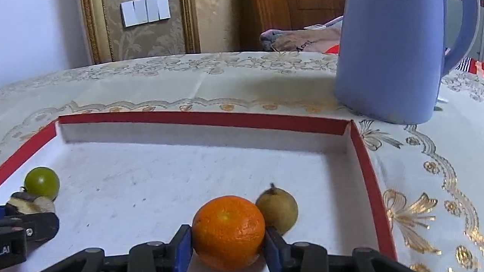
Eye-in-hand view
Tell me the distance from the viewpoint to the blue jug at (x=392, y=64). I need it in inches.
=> Estimated at 10.8 in.
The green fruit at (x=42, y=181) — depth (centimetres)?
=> Approximately 20.7 cm.
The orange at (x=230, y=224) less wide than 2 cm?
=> no
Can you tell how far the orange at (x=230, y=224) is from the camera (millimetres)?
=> 129 mm, roughly.
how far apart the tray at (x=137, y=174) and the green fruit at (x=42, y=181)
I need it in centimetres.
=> Just about 8.8 cm.
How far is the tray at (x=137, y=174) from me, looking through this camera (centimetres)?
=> Around 24.7 cm.
